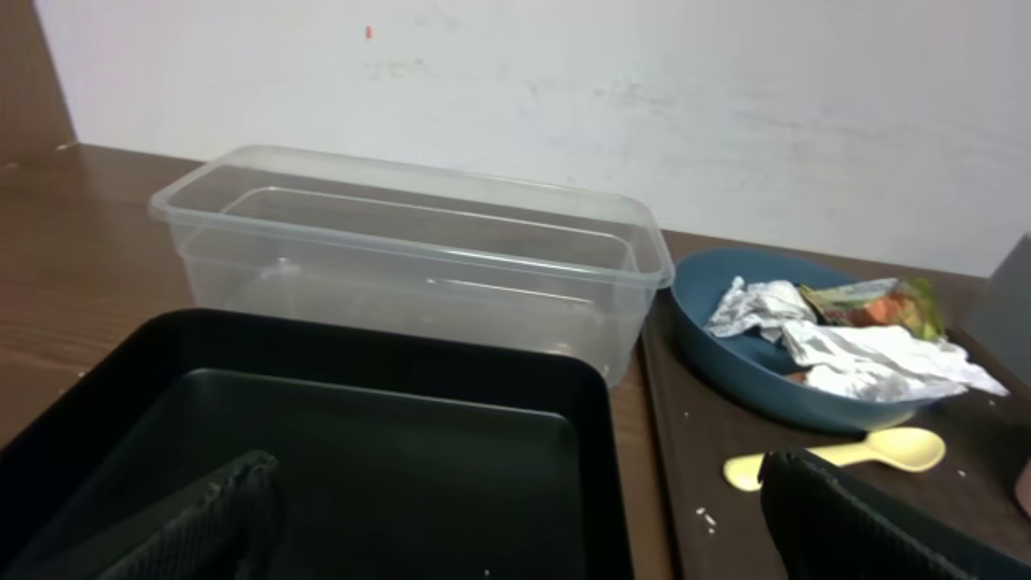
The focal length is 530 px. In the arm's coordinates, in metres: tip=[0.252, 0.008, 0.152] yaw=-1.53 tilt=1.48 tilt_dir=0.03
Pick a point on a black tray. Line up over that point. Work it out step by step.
Black tray: pixel (438, 440)
Where the gripper would land: below the picture
Gap right in the picture ≈ -0.023 m
Gap up in the picture ≈ 0.151 m
Picture right, in the arm's axes = (cos(yaw), sin(yaw)) = (cos(-1.53), sin(-1.53)) = (0.041, -0.999)
Picture up, in the arm's axes = (-sin(yaw), cos(yaw)) = (0.999, 0.041)
Move = gap right × picture right + gap up × picture up = -0.023 × (0.041, -0.999) + 0.151 × (0.999, 0.041) = (0.150, 0.029) m
Target = tip + move = (0.252, 0.008) + (0.150, 0.029) = (0.402, 0.037) m
Distance to move = √(0.150² + 0.029²) = 0.153 m
Lined up to begin with (within 0.02 m)? 0.153 ≥ 0.02, so no
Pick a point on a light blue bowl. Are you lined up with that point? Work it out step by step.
Light blue bowl: pixel (746, 364)
Where the gripper would land: below the picture
Gap right in the picture ≈ 0.163 m
Gap up in the picture ≈ 0.197 m
Picture right, in the arm's axes = (cos(yaw), sin(yaw)) = (cos(-1.53), sin(-1.53)) = (0.041, -0.999)
Picture up, in the arm's axes = (-sin(yaw), cos(yaw)) = (0.999, 0.041)
Move = gap right × picture right + gap up × picture up = 0.163 × (0.041, -0.999) + 0.197 × (0.999, 0.041) = (0.203, -0.155) m
Target = tip + move = (0.252, 0.008) + (0.203, -0.155) = (0.455, -0.147) m
Distance to move = √(0.203² + (-0.155)²) = 0.255 m
Lined up (within 0.02 m)? 0.255 ≥ 0.02, so no
